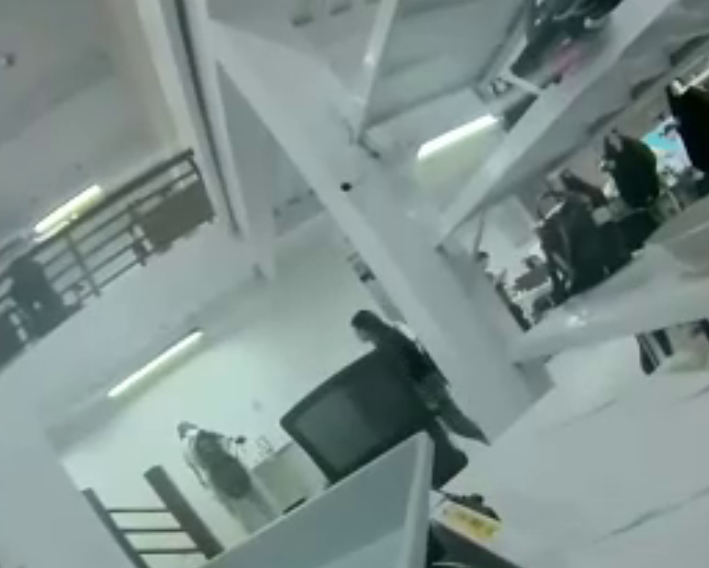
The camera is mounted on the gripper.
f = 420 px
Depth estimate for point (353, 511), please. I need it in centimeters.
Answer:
20 centimeters
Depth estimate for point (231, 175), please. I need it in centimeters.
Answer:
289 centimeters
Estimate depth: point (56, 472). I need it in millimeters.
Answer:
1936 millimeters
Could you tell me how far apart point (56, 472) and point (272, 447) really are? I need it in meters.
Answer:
2.75 meters
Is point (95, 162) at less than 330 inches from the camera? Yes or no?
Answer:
yes
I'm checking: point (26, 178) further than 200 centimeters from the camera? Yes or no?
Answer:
yes
